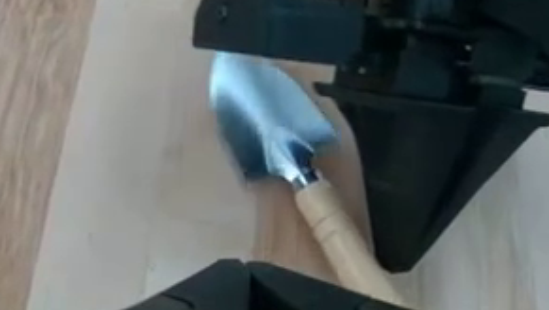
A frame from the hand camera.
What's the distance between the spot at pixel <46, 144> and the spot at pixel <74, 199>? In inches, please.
1.1 inches
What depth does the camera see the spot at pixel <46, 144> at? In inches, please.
9.9 inches
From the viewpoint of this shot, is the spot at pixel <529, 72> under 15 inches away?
yes
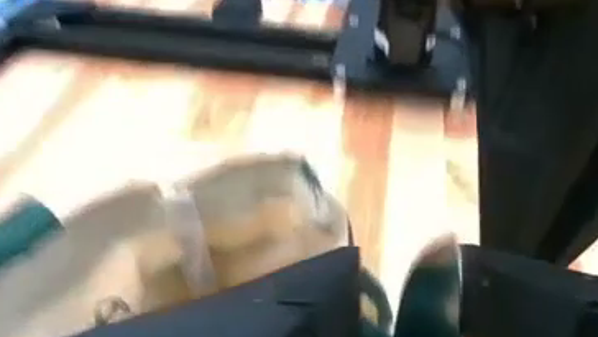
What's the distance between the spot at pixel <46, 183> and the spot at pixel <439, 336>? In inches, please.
14.2 inches
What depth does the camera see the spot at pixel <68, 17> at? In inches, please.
21.9 inches
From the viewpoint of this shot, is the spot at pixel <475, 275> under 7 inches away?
yes
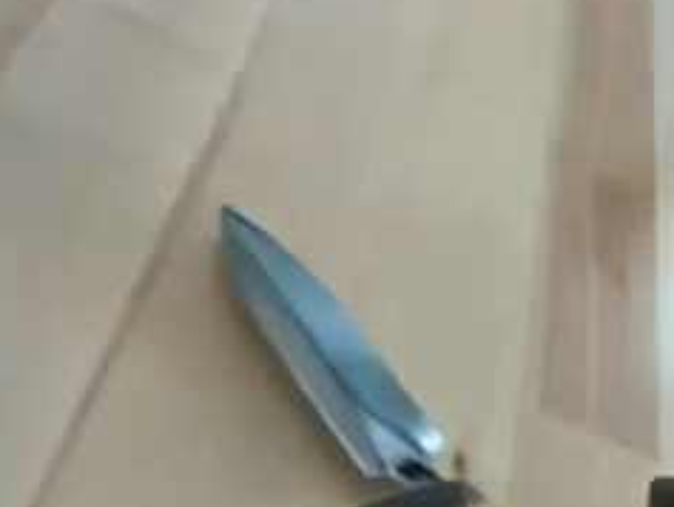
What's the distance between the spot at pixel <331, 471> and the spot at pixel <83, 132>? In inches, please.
3.6 inches
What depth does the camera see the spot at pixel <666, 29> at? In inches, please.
14.6 inches
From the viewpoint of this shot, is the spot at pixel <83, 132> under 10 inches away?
yes
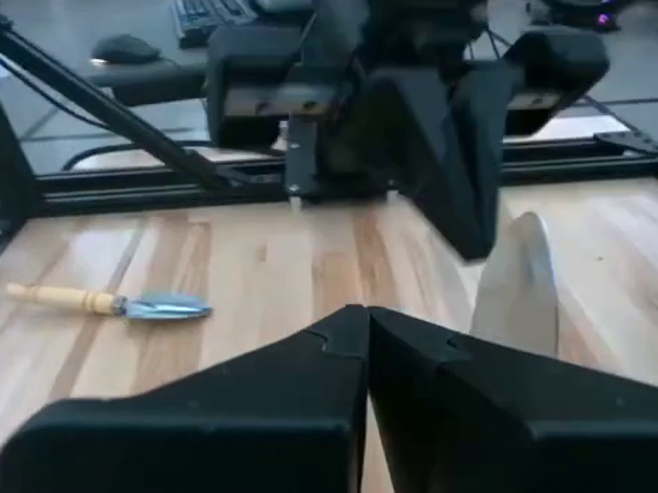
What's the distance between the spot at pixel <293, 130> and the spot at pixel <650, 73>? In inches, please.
145.1 inches
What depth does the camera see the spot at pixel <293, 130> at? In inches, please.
23.8 inches
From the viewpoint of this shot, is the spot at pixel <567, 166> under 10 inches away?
no
